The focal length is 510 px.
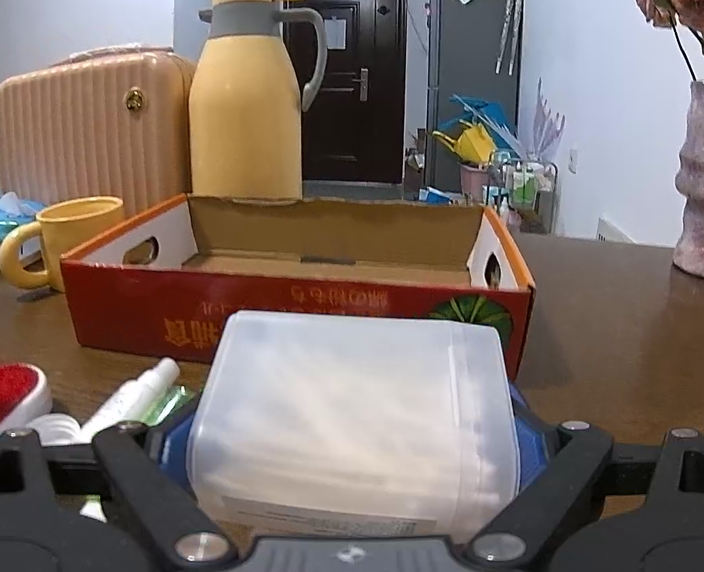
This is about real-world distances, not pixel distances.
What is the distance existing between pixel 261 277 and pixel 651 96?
1.26 m

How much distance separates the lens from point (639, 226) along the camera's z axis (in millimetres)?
1199

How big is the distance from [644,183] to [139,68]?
1.22 meters

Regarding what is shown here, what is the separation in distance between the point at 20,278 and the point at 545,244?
616 millimetres

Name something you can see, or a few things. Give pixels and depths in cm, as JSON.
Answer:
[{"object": "cloudy plastic tub", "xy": [352, 401], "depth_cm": 11.8}, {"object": "cardboard box", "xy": [298, 292], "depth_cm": 30.6}]

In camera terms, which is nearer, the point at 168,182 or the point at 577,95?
the point at 168,182

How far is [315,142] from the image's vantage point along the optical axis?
15.711 ft

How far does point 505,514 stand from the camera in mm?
64

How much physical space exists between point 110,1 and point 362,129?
2730mm

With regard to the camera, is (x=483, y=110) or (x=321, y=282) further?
(x=483, y=110)

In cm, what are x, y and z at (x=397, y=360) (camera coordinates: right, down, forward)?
(1.2, 1.9, 12.7)

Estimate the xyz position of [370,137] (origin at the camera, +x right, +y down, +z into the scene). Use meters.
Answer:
(0.174, -1.417, 4.685)

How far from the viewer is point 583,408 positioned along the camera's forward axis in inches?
11.58

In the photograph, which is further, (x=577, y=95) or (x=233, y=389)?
(x=577, y=95)

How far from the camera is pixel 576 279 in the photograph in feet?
1.67

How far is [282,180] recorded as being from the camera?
59.4 cm

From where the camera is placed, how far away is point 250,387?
12.0 centimetres

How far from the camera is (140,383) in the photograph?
26.9 centimetres
